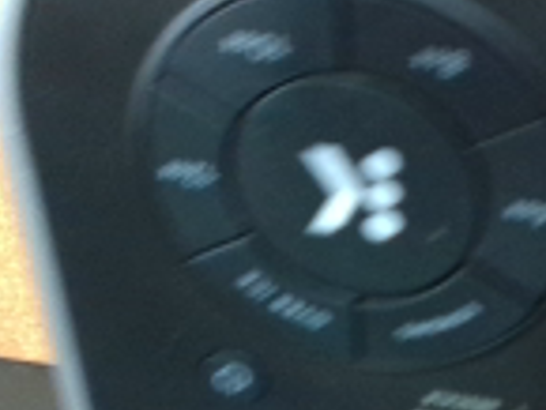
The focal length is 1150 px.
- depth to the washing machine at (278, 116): No washing machine in view
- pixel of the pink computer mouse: Not in frame
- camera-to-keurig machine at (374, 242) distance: 17.5 centimetres
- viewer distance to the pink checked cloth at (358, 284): Can't see any pink checked cloth
